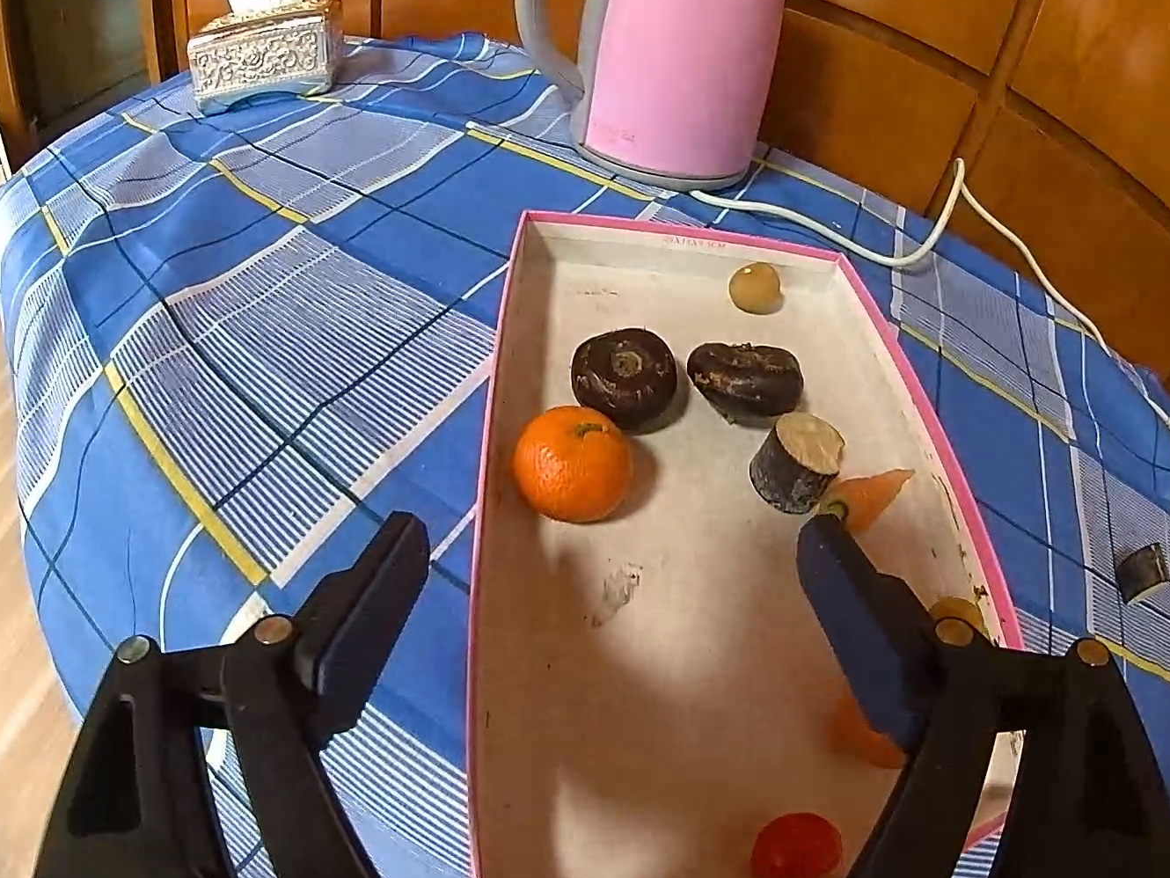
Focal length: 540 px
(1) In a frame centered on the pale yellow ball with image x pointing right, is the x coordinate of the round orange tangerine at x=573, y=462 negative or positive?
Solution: negative
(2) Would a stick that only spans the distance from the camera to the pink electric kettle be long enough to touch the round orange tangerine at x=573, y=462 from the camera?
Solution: yes
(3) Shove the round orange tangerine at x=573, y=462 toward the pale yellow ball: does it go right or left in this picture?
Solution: right
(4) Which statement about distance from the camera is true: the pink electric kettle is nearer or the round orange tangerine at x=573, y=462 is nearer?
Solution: the round orange tangerine is nearer
